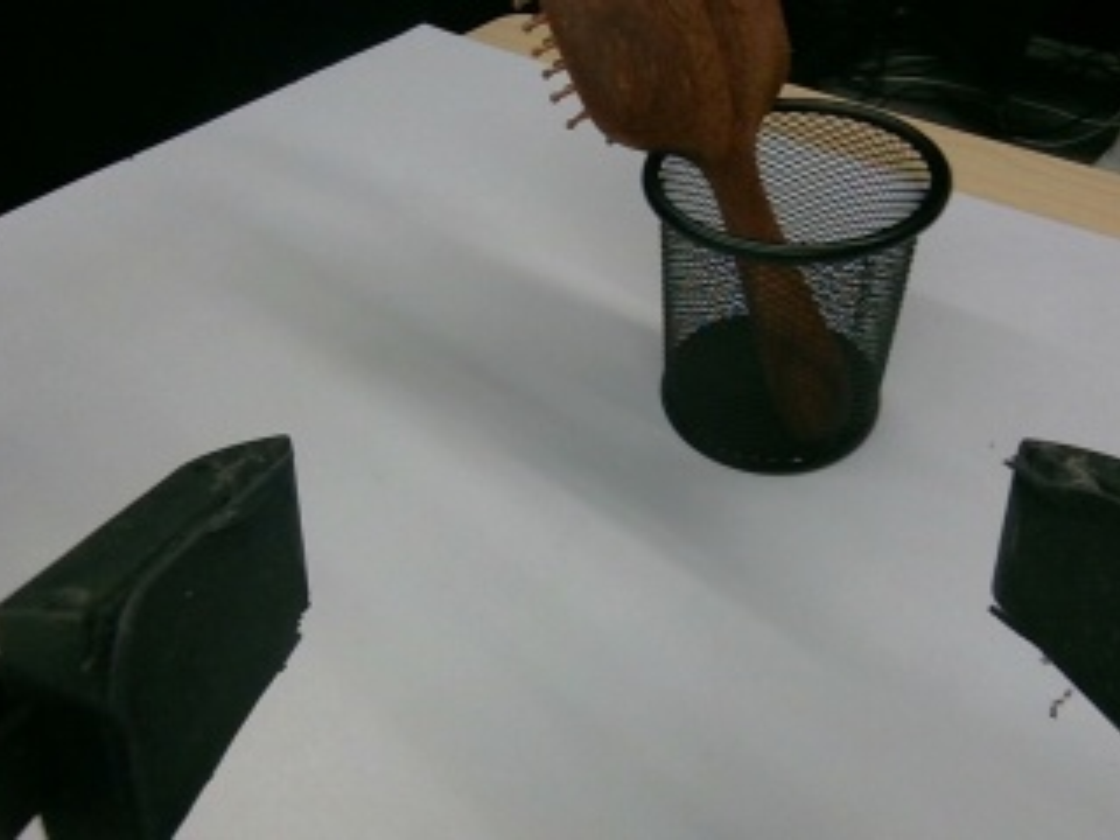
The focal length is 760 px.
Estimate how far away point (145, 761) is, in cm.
5.9
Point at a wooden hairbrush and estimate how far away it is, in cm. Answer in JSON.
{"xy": [670, 61], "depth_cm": 22.0}
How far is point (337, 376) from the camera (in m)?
0.328
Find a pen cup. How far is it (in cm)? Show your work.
Location: (855, 173)
Edge pixels: (798, 103), (798, 470)
Size in pixels = 470 - 103 = 367 px
Physical size ~ 12.4 cm
Depth = focal length * physical size / size in pixels = 760 * 12.4 / 367 = 25.7 cm
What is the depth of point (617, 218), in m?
0.388
